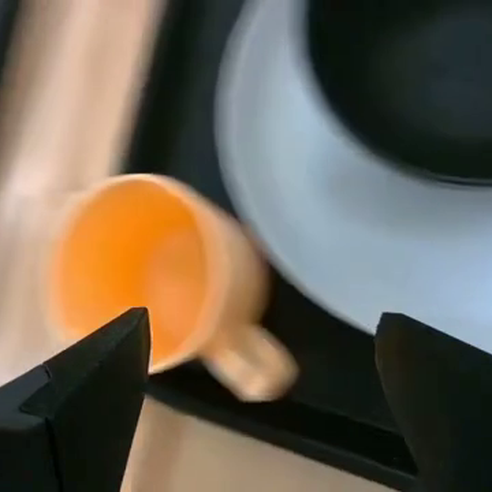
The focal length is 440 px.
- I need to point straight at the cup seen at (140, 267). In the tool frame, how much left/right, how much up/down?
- The sideways and vertical offset from the gripper's axis to the cup seen at (140, 267) is 5.8 centimeters to the left and 4.0 centimeters down.
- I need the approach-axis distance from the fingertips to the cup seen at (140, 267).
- To be level with the cup seen at (140, 267), the gripper must still advance 13.8 centimeters.
